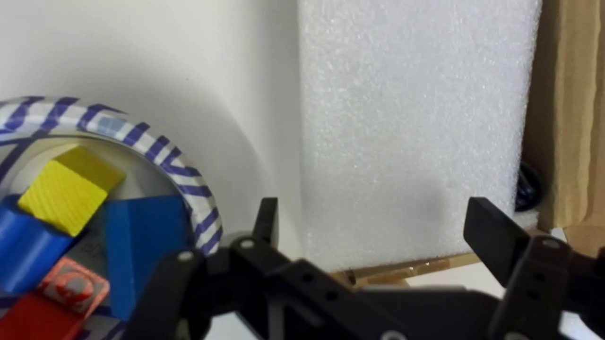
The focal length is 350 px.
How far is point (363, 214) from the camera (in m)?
0.178
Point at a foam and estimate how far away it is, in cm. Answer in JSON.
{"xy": [417, 65], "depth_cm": 16.0}
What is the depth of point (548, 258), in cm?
10.8
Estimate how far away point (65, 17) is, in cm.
18.0
